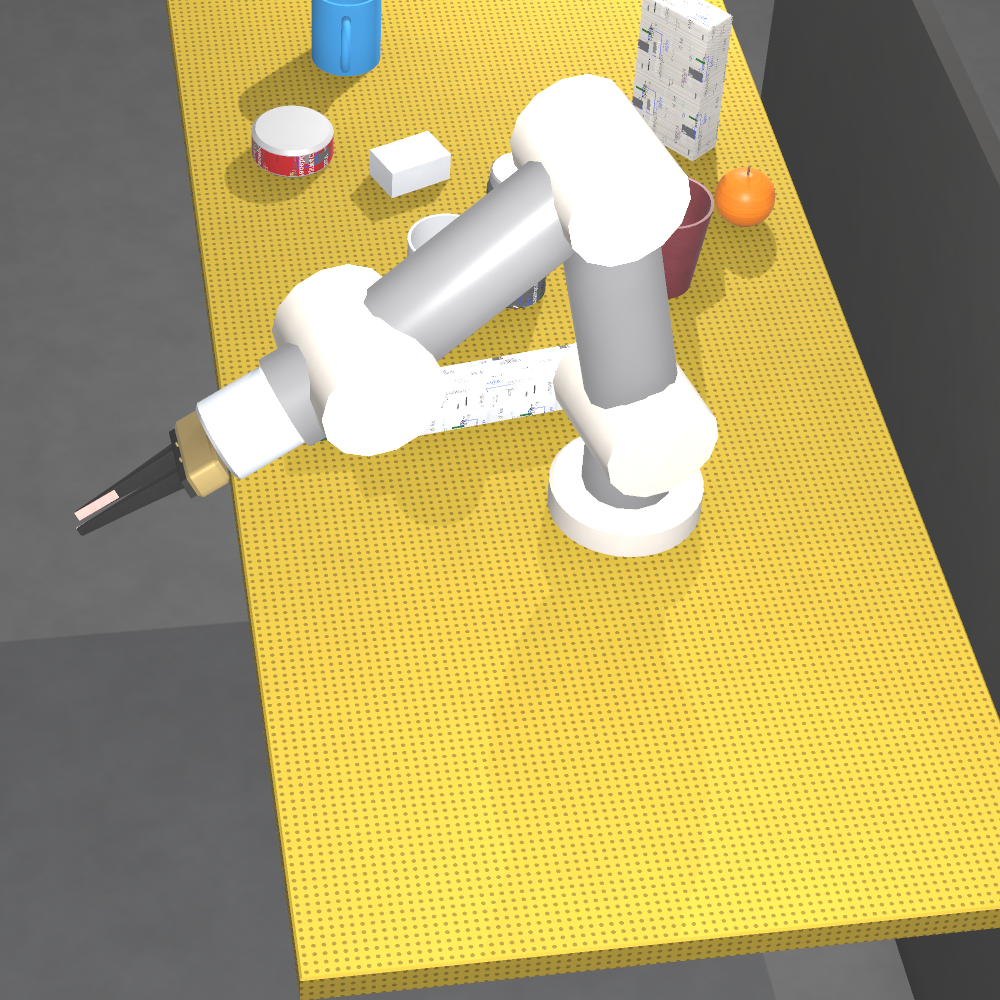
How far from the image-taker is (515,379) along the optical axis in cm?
258.8

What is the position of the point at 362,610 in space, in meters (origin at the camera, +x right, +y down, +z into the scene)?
(-0.121, 0.097, 2.420)

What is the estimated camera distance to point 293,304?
88.52 inches

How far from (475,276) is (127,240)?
1.762 meters

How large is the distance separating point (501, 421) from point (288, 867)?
1.851 feet

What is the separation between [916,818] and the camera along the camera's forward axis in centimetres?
228.3

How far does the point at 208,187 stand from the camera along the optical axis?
2836mm

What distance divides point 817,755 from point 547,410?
47.1 centimetres

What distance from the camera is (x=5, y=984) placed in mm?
2973

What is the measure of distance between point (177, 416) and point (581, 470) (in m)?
1.227

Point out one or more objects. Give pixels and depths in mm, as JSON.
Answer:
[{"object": "mug", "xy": [346, 35], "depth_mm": 2917}, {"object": "block", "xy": [410, 164], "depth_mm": 2830}]

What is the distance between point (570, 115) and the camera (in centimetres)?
220.6

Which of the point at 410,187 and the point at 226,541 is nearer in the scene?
the point at 410,187

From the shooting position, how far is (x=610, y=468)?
2398 millimetres

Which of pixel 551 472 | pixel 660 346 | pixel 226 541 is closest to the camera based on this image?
pixel 660 346

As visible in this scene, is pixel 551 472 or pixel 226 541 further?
pixel 226 541

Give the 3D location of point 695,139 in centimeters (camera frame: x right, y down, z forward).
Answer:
(20.5, -37.7, 288.9)

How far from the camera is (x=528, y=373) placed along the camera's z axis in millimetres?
2595
